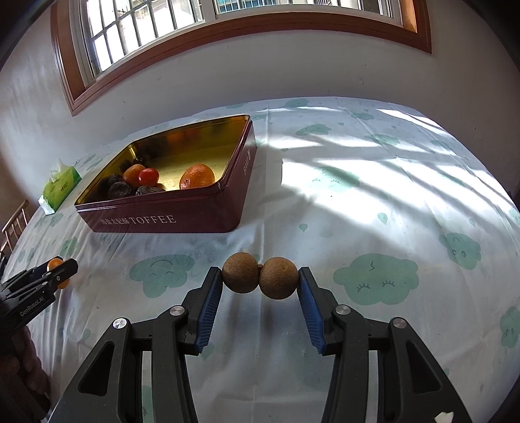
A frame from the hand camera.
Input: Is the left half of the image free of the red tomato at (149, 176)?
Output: no
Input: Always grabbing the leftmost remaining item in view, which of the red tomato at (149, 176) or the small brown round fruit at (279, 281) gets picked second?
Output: the small brown round fruit
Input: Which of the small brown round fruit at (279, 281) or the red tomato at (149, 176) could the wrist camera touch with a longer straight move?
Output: the red tomato
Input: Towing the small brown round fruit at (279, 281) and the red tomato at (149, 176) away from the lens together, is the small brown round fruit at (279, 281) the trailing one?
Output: yes
